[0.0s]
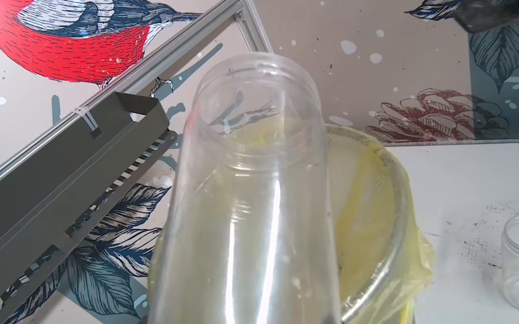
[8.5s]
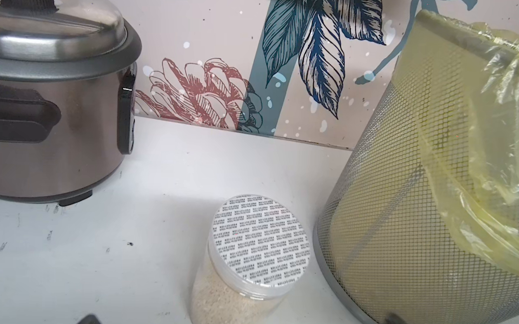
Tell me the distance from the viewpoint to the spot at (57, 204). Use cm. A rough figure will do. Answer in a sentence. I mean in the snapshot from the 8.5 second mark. The distance between the lens and the spot at (57, 204) is 31cm.
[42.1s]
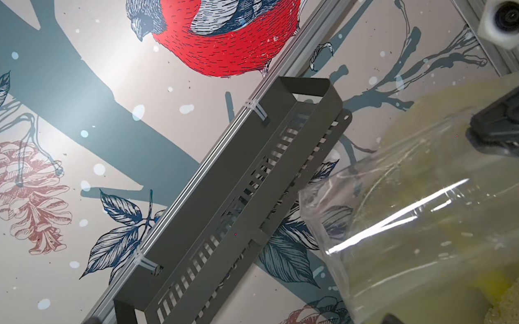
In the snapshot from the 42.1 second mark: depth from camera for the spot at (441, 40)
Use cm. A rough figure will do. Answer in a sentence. The spot at (441, 40) is at a depth of 62cm.
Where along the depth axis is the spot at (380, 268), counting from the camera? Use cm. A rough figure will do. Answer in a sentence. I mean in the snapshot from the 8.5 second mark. The spot at (380, 268) is at a depth of 30cm.
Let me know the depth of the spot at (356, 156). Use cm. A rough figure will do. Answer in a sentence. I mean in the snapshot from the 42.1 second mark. The distance from the camera to the spot at (356, 156) comes out to 58cm.
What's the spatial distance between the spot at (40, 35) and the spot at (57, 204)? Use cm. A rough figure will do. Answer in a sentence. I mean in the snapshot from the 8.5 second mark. Going straight from the spot at (40, 35) to the spot at (57, 204) covers 19cm.
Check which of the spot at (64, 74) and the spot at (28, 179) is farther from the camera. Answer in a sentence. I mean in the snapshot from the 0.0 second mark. Of the spot at (64, 74) and the spot at (28, 179), the one farther from the camera is the spot at (64, 74).
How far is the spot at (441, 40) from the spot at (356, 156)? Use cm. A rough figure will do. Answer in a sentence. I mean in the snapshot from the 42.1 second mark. Measured in 3D, the distance from the spot at (441, 40) to the spot at (356, 156) is 29cm.
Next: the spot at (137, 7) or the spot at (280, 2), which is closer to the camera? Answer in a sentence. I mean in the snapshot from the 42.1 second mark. Of the spot at (137, 7) and the spot at (280, 2), the lower depth value goes to the spot at (137, 7).
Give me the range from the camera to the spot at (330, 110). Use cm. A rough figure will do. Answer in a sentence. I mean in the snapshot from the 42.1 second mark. The distance between the lens and the spot at (330, 110) is 36cm.
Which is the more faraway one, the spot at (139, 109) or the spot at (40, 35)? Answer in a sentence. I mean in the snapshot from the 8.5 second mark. Looking at the spot at (139, 109) and the spot at (40, 35), the one further back is the spot at (139, 109).
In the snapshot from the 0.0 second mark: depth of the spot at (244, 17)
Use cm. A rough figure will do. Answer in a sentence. The picture puts the spot at (244, 17) at a depth of 69cm.
